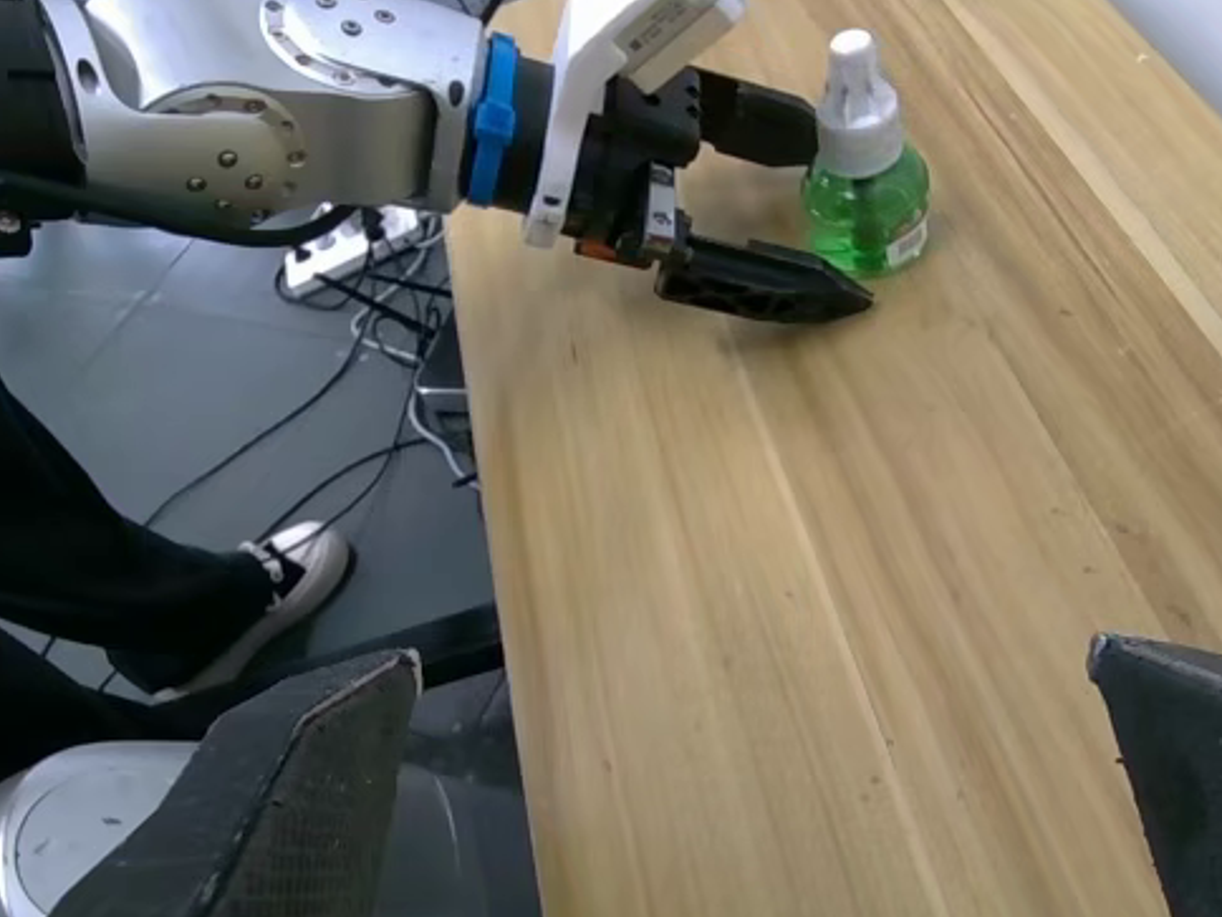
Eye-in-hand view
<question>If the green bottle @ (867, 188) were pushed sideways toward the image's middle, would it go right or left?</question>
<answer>left</answer>
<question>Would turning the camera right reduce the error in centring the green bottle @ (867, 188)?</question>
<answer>yes</answer>
